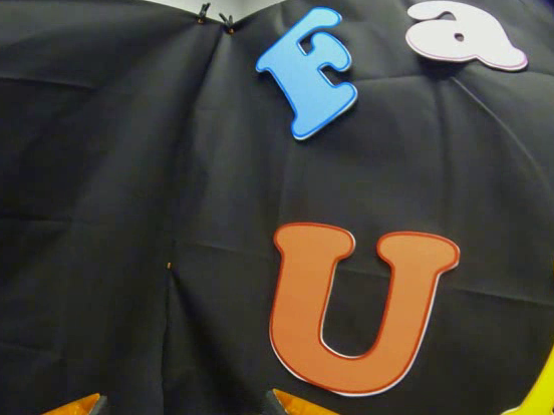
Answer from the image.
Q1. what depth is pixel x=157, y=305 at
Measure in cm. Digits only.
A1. 67.7

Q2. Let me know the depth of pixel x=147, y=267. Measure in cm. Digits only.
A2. 67.1

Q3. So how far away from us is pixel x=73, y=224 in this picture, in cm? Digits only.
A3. 59.3

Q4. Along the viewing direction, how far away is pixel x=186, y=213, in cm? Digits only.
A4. 73.8

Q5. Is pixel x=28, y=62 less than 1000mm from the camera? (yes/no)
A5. Yes

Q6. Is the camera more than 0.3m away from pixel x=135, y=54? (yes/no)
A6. Yes

